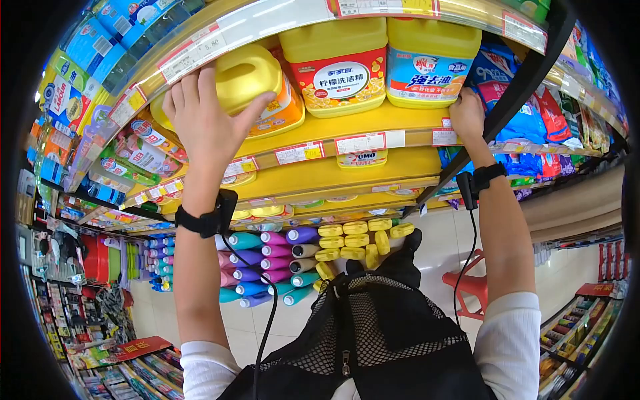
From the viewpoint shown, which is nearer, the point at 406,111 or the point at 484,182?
the point at 484,182

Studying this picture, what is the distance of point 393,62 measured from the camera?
240mm

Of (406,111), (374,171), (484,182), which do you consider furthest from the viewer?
(374,171)

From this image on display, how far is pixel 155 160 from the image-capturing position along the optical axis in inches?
13.25

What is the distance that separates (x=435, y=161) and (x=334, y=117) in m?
0.406

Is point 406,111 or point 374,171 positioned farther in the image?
point 374,171

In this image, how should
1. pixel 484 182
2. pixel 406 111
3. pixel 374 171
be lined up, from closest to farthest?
pixel 484 182 → pixel 406 111 → pixel 374 171

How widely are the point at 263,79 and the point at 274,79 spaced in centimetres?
1.8

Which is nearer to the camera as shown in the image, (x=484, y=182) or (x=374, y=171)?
(x=484, y=182)

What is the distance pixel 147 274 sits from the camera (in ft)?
4.157

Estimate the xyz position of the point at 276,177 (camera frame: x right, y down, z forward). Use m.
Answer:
(-0.164, -0.096, 0.650)

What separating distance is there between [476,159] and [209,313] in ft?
1.577

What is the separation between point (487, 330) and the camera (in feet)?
0.508

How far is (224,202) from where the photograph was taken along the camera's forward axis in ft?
0.907

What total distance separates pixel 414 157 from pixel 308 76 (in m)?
0.467

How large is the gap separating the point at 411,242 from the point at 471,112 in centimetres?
113.1

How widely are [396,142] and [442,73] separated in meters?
0.156

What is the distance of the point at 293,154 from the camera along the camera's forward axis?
14.67 inches

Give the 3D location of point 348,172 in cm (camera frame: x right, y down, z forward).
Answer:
(6.6, -10.4, 61.3)

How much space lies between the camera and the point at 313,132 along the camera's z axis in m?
0.354

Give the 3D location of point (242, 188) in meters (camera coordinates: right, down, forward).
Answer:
(-0.297, -0.065, 0.685)

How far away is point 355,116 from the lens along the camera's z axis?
13.77 inches

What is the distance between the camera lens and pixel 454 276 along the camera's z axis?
3.966ft
